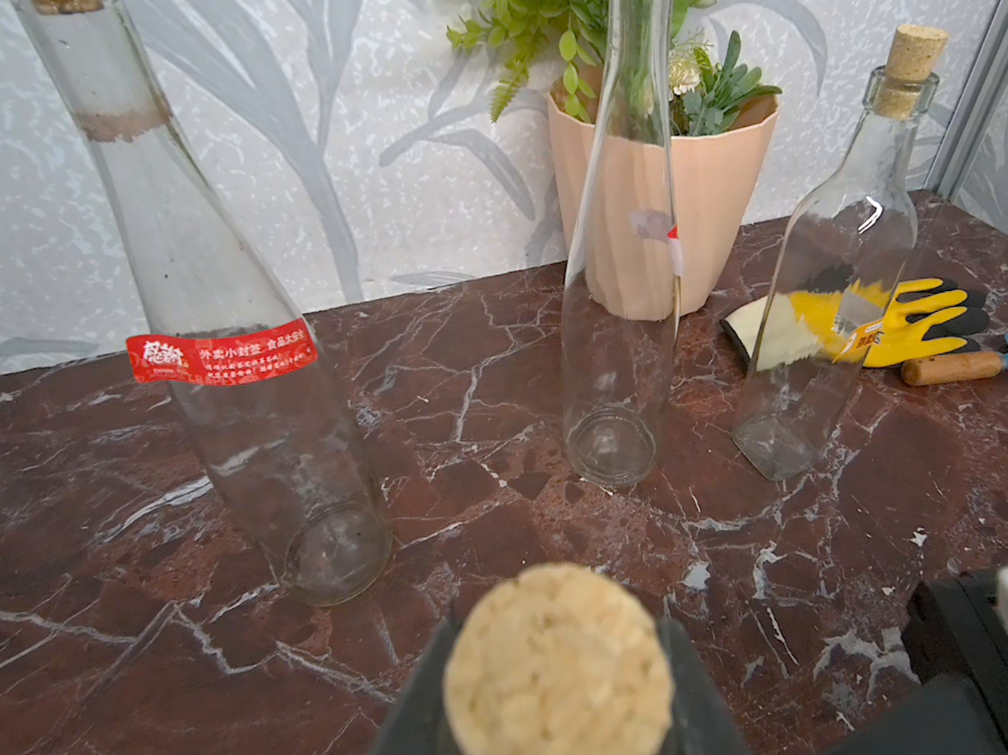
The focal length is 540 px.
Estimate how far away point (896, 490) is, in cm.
39.6
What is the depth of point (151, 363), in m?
0.22
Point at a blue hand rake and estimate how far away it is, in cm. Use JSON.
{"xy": [973, 365], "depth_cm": 46.5}
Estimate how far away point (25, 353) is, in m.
0.51
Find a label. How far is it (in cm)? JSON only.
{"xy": [246, 359], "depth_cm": 22.9}
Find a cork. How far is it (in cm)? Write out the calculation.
Pixel: (556, 683)
Edges: (443, 696), (671, 696)
Size in pixels = 671 - 443 = 228 px
Actual size: about 2.8 cm
Distance = focal length * actual size / size in pixels = 540 * 2.8 / 228 = 6.6 cm
